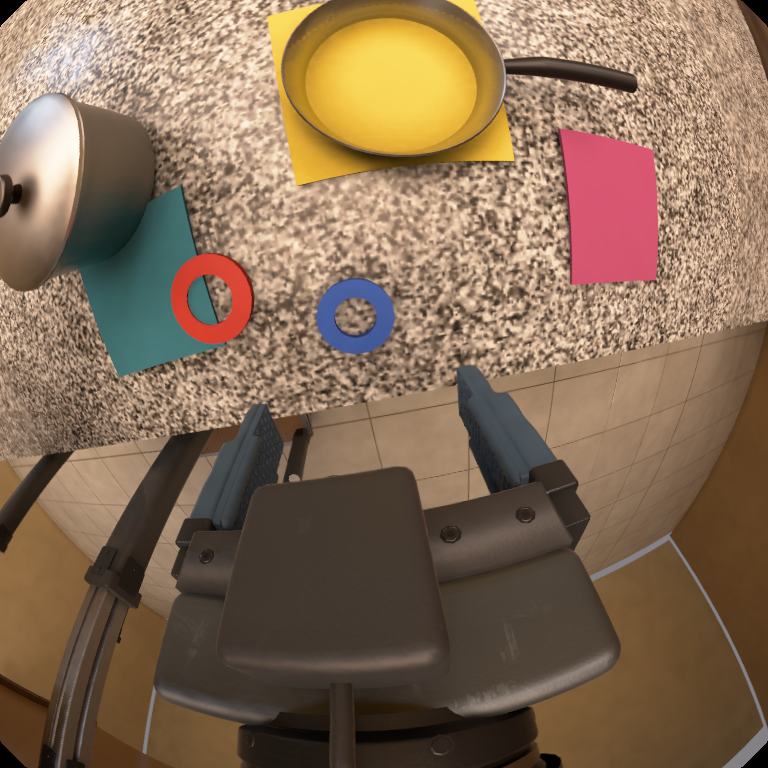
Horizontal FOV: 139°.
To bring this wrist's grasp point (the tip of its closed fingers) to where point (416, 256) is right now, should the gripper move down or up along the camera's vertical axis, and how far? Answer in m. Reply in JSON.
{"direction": "up", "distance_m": 0.130}

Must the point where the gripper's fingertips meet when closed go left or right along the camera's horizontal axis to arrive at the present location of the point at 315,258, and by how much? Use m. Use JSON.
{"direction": "left", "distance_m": 0.053}

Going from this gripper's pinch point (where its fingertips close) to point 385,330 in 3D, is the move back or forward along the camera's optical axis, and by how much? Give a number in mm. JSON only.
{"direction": "forward", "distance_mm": 142}

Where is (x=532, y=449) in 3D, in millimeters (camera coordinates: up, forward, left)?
(-21, 92, -47)

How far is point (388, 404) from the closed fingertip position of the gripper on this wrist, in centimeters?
112.0

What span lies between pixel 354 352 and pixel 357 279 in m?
0.07

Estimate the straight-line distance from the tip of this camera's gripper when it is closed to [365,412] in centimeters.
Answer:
113.4

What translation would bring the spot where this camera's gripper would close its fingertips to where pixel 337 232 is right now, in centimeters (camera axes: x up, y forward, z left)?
(14.8, 10.1, 3.2)

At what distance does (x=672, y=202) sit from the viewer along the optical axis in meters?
0.24

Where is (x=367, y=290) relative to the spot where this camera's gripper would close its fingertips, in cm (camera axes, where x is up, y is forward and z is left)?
(9.8, 12.2, 0.5)

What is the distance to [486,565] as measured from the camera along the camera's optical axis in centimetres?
5.4

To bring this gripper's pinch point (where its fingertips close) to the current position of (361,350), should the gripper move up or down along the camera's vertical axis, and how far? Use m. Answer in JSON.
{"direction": "up", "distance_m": 0.045}

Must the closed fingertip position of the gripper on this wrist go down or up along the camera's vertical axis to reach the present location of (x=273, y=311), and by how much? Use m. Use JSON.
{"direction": "up", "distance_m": 0.083}

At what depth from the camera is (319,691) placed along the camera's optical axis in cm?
3.5

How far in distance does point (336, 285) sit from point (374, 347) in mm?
71

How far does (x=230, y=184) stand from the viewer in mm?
225

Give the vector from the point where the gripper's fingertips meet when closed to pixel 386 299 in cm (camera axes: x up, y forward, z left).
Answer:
(9.0, 12.7, -1.2)

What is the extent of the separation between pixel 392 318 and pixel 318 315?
0.229 feet

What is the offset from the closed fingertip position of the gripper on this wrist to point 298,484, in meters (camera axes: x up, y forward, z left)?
(-0.006, -0.103, 0.006)

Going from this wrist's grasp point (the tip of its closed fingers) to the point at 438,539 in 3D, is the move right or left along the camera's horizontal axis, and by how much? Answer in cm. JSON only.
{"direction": "right", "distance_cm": 2.2}
